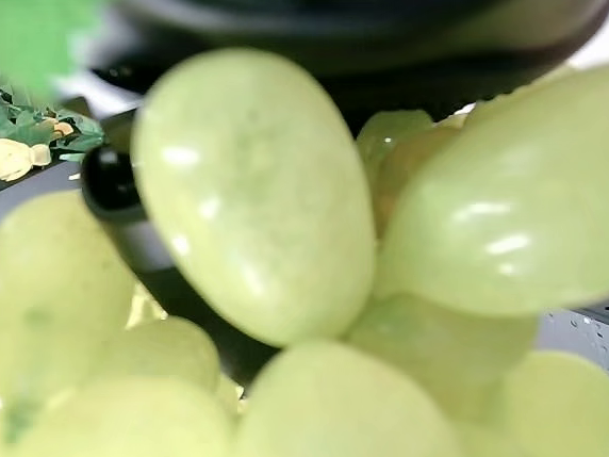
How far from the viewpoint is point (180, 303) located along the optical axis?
6.2 cm

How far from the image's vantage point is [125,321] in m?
0.064

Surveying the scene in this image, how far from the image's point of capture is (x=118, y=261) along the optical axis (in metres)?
0.064

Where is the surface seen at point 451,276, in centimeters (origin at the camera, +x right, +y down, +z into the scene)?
(2.6, 0.8, 5.6)

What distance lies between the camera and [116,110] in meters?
0.056

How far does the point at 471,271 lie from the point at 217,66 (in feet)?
0.170

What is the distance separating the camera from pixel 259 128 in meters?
0.048

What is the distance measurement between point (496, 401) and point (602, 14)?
0.224ft

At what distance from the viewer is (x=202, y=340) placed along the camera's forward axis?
6.2cm

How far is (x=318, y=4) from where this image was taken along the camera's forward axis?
4.4cm

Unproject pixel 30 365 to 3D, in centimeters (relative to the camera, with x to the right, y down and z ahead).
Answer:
(-5.0, 2.5, 5.7)

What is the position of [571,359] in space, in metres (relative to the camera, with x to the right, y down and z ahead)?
(0.054, 0.026, 0.064)

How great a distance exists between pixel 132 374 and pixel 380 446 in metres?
0.043

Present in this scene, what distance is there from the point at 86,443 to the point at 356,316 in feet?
0.155

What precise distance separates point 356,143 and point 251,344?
45 mm

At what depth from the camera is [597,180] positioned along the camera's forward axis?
0.167 ft

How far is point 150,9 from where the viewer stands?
0.140 feet
